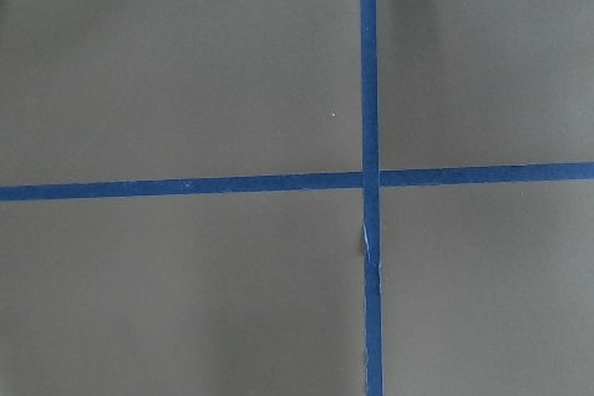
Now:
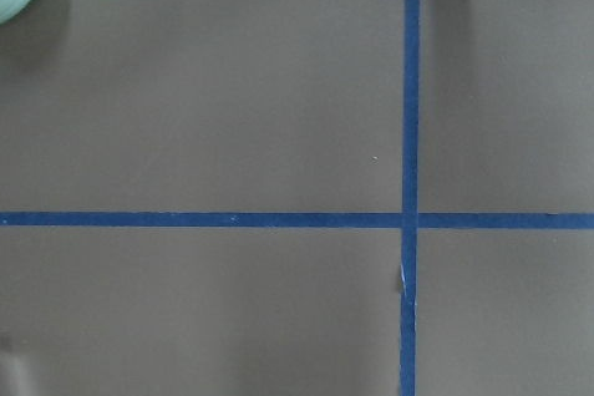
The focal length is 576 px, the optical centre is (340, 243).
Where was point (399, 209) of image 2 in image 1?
[359, 168]
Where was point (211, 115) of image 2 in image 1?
[160, 77]
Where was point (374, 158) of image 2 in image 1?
[332, 116]
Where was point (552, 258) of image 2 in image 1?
[520, 212]
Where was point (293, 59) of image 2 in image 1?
[244, 14]
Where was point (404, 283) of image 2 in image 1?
[367, 245]
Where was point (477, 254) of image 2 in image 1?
[442, 211]
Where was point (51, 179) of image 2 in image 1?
out of view
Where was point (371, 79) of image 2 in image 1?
[326, 32]
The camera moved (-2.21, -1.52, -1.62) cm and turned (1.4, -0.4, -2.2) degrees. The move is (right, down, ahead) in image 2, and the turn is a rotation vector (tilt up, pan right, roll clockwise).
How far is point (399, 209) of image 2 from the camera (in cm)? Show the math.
Match in image 1: (359, 168)
Lens distortion: small
With the camera's turn undone = (359, 168) rotated by (-1.4, 0.4, 2.2) degrees = (366, 183)
Disparity in x = 366 - 399 = -33 px
Pixels from centre = 366 - 340 = 26 px
Depth = (focal length × move right - pixels from centre × move ahead) / disparity = (576 × (-2.21) - 26 × (-1.62)) / (-33) = (-1272.96 - (-42.12)) / (-33) = -1230.84 / (-33) = 37.3 cm
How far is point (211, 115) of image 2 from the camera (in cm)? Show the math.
Match in image 1: (160, 77)
Lens distortion: small
With the camera's turn undone = (160, 77) rotated by (-1.4, 0.4, 2.2) degrees = (172, 86)
Disparity in x = 172 - 211 = -39 px
Pixels from centre = 172 - 340 = -168 px
Depth = (focal length × move right - pixels from centre × move ahead) / disparity = (576 × (-2.21) - (-168) × (-1.62)) / (-39) = (-1272.96 - 272.16) / (-39) = -1545.12 / (-39) = 39.6 cm
